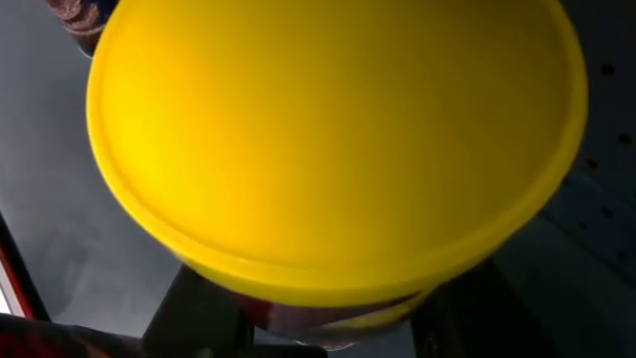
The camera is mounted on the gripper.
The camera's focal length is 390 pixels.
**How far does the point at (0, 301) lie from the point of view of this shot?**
I'd say 24 cm.

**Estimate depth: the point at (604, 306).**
Around 24 cm.

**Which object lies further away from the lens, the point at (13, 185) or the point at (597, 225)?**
My answer is the point at (13, 185).

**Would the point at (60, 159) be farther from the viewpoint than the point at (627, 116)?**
yes

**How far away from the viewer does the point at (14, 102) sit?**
Its depth is about 32 cm.

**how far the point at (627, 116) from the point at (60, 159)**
The distance is about 36 cm.

